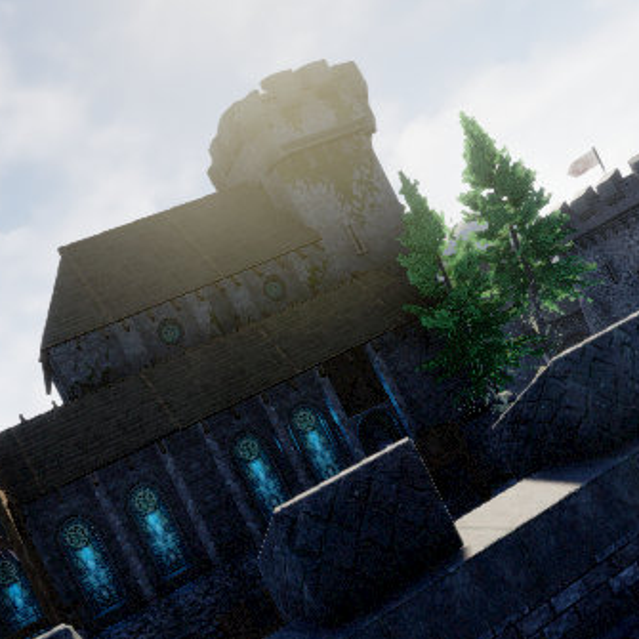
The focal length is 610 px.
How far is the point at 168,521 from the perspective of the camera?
23648mm

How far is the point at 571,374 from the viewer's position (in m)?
5.88

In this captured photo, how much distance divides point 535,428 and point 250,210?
29988 mm

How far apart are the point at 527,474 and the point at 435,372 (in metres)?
24.4

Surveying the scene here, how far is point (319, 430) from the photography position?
27516 millimetres

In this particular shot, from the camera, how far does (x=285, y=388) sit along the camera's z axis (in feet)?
89.9

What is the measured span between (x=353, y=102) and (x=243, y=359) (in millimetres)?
17059

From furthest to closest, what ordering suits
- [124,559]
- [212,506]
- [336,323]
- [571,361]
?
[336,323] → [212,506] → [124,559] → [571,361]

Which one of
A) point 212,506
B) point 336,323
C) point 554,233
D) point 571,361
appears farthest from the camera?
point 554,233

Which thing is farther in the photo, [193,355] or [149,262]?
[149,262]

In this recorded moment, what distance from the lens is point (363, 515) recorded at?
4687 millimetres

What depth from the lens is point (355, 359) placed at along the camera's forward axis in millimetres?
29230

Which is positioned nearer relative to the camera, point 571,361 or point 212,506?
point 571,361

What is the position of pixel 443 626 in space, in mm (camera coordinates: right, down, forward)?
(911, 2269, 4371)

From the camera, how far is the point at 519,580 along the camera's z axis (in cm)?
473

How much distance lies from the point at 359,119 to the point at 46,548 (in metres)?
27.6

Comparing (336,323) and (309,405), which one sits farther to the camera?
(336,323)

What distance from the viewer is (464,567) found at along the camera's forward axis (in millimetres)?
4580

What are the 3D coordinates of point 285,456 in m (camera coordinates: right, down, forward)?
(-1.56, 6.06, 26.26)

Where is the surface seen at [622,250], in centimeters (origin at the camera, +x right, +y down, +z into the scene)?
(2323, -479, 5354)

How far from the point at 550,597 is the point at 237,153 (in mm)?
34282

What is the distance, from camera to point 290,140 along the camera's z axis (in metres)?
34.4

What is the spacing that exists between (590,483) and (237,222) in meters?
30.2
